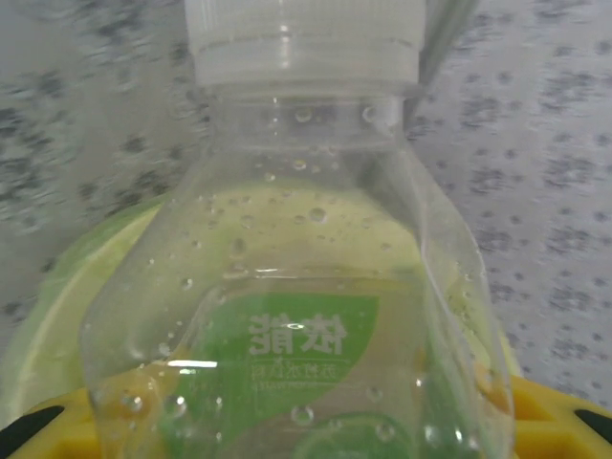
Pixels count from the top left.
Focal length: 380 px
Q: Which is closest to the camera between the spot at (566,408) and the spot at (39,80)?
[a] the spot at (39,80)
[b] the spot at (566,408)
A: b
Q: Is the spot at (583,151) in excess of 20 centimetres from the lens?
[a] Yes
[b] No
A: a
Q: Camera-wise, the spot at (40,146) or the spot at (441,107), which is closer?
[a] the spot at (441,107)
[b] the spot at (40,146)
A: b
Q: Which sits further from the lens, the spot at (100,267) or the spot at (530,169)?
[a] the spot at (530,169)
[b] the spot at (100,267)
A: a
